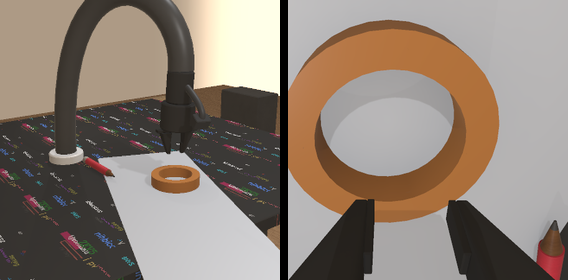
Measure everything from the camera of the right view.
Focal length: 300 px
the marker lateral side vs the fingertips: right
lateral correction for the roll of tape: left
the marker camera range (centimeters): 22
